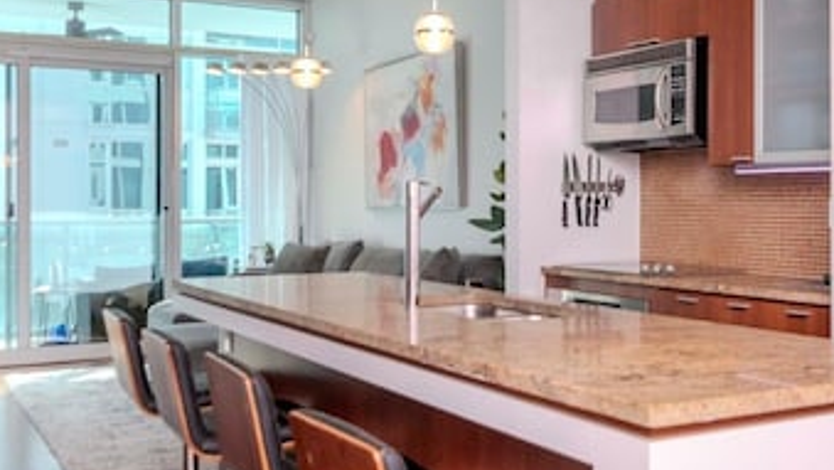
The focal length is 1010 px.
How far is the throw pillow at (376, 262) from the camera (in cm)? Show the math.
Edges: (351, 264), (402, 269)
Actual size ≈ 34.3 cm
Size in pixels = √((402 - 351)² + (269 - 264)²) = 51 px
Distance from the camera = focal length × actual size / size in pixels = 1010 × 34.3 / 51 = 679.3 cm
